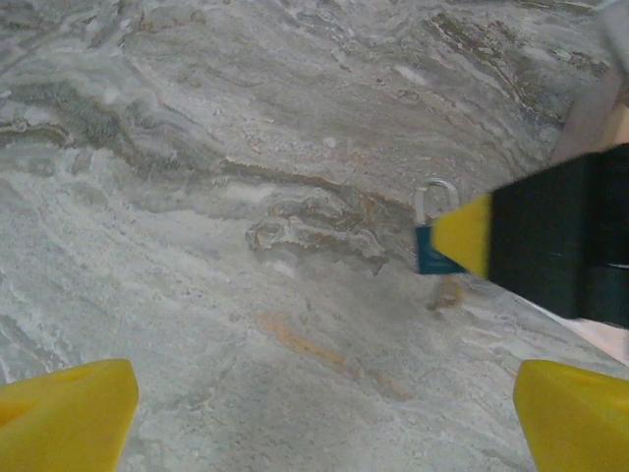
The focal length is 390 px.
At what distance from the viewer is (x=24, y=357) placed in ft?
0.763

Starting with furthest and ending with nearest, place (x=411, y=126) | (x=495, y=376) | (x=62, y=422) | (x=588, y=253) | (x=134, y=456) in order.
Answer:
(x=411, y=126) → (x=495, y=376) → (x=134, y=456) → (x=588, y=253) → (x=62, y=422)

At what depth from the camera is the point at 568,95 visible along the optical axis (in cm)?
39.1

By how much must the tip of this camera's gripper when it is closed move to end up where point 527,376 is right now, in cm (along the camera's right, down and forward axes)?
(4.8, -0.2, -0.3)

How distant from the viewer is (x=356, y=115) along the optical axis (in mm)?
336

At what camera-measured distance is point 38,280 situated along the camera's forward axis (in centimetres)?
24.8

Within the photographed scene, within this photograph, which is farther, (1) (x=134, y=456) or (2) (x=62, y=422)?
(1) (x=134, y=456)

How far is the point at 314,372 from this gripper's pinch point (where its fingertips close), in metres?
0.175

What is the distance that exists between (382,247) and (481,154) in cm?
13.5

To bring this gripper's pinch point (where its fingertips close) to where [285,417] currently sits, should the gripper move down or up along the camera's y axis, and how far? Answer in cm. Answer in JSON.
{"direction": "down", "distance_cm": 8.1}

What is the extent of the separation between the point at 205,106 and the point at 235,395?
0.728ft

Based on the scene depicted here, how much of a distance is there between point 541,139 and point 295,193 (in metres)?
0.246

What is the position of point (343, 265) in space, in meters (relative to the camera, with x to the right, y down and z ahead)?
(0.018, 0.022, 0.288)

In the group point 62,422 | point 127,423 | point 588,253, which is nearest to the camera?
point 62,422

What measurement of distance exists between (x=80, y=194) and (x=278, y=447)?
0.220 meters

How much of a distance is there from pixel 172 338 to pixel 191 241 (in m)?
0.068

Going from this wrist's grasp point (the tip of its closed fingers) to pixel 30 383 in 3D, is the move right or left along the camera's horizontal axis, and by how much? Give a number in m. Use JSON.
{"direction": "left", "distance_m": 0.060}

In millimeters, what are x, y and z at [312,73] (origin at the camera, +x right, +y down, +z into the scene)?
(-6, -146, 344)

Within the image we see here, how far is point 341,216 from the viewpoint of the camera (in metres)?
0.301

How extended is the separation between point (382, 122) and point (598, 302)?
24.7cm

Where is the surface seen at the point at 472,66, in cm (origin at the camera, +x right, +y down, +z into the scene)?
(15.2, -16.9, 38.1)

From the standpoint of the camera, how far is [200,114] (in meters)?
0.310

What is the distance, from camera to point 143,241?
26.8 centimetres

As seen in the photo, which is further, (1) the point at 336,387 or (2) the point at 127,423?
(1) the point at 336,387

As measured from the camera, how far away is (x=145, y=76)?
31.4cm

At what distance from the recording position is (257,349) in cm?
25.7
